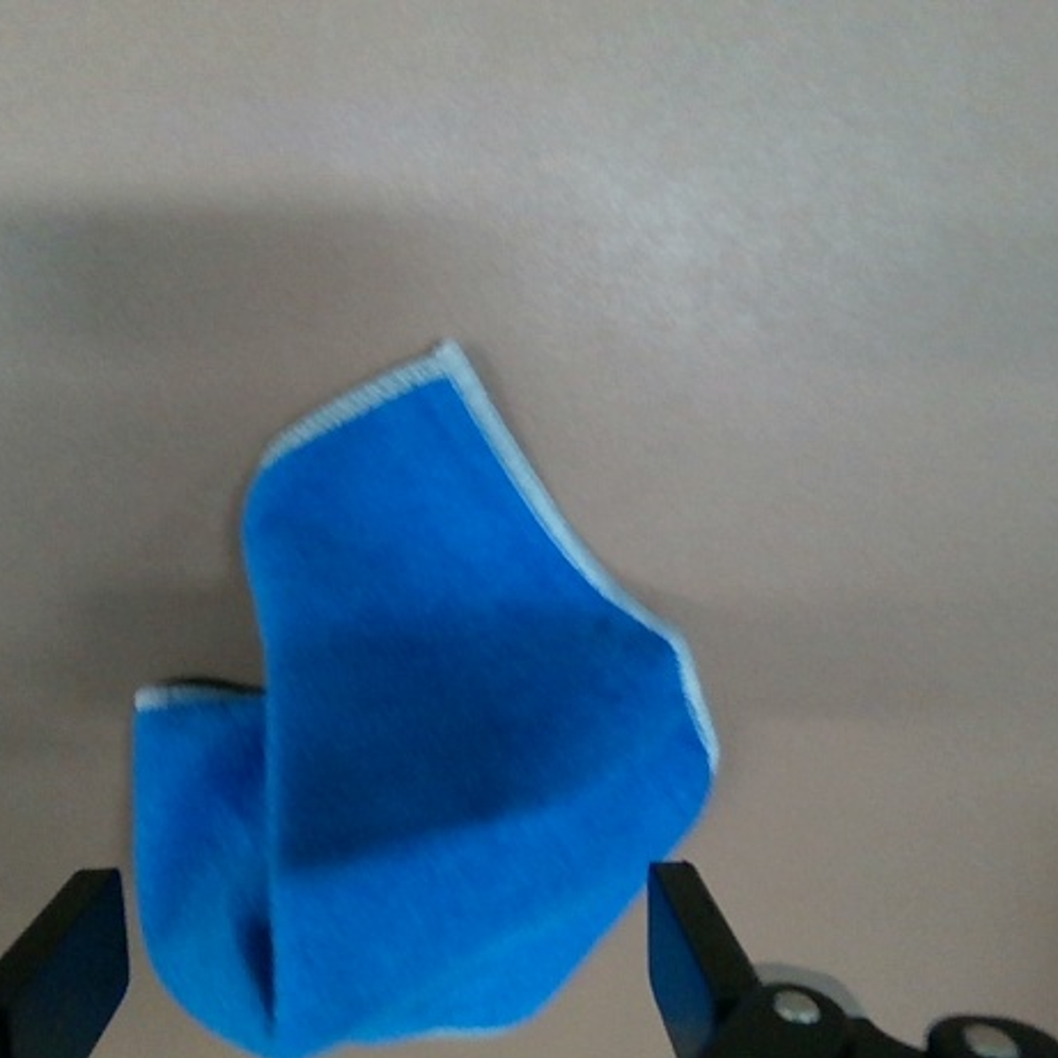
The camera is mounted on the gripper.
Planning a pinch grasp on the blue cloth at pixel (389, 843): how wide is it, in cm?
Looks like 14.6 cm.
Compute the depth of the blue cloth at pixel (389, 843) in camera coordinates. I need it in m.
The camera is 0.205 m from the blue cloth at pixel (389, 843).
